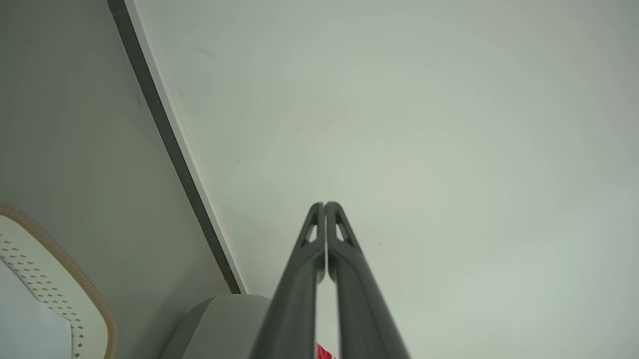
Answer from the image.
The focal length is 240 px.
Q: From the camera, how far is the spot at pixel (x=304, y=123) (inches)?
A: Roughly 24.7 in.
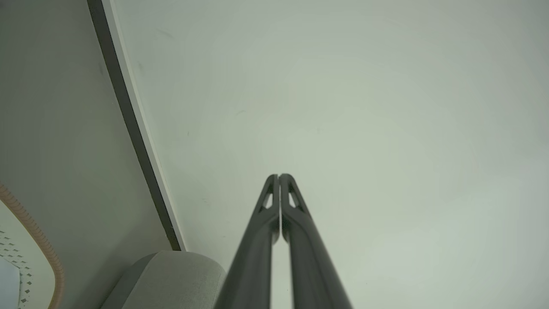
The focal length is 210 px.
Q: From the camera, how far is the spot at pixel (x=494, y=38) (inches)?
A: Roughly 19.7 in.
